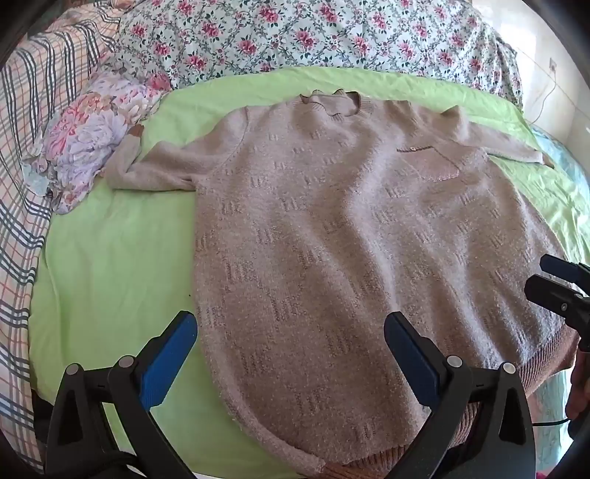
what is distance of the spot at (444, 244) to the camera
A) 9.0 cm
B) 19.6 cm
B
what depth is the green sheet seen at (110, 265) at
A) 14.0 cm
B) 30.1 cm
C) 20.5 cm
C
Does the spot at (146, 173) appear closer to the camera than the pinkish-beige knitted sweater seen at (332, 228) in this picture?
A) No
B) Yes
A
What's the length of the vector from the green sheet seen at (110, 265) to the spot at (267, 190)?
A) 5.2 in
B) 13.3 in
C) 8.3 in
C
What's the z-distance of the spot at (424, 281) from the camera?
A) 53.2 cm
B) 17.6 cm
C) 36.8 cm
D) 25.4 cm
B
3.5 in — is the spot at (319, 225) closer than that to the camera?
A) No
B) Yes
A
